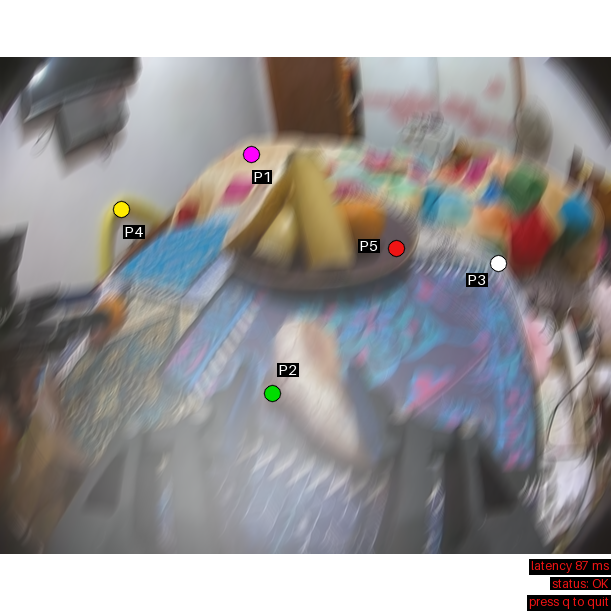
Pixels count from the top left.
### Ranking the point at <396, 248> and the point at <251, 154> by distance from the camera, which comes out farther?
The point at <251, 154>, by depth.

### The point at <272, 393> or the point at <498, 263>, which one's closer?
The point at <272, 393> is closer.

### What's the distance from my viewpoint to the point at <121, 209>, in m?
Maybe 0.925 m.

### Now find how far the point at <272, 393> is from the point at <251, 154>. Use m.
My estimate is 0.756 m.

